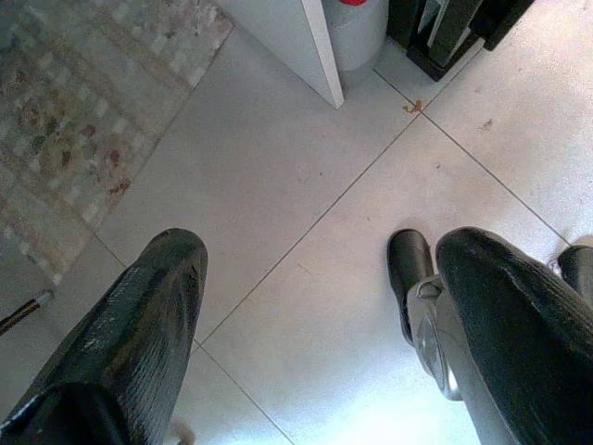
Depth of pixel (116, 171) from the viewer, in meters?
0.744 metres
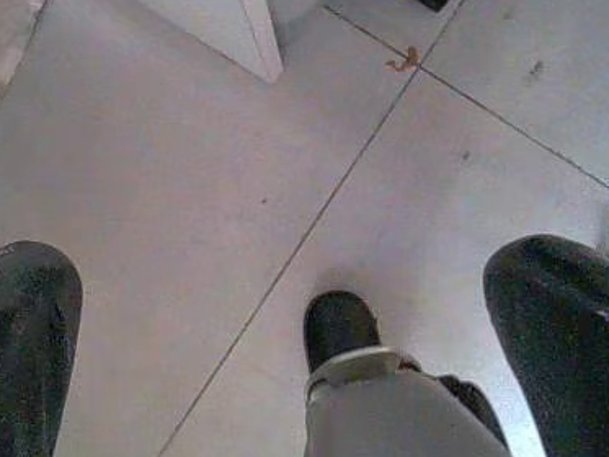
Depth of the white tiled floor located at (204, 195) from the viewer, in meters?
0.644 metres
